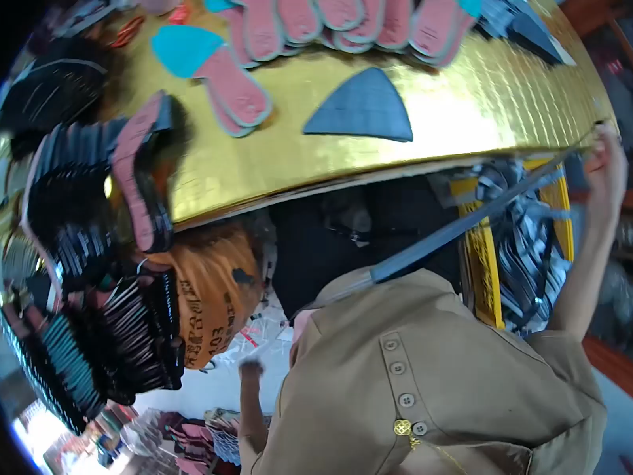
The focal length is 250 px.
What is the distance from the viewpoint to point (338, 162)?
29.3 cm

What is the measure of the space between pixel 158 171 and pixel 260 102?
0.184 metres

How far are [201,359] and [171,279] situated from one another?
0.262 m

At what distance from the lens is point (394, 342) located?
0.638ft

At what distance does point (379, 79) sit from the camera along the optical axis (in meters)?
0.263

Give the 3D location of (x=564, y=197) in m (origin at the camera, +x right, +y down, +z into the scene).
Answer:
(0.626, -0.113, 0.368)

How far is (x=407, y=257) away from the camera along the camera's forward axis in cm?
31.6

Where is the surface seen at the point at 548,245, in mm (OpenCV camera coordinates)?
(618, 16, 430)

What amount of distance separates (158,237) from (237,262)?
44.1cm

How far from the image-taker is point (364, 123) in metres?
0.272

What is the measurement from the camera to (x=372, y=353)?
0.194 metres

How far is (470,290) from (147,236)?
28.29 inches

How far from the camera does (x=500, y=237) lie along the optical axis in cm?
47.0

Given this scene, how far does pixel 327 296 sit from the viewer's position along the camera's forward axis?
0.402 metres

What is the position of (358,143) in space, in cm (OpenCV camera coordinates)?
(5.0, -11.6, 28.4)

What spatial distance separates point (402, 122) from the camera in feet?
0.893

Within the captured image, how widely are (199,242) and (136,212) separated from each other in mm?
387
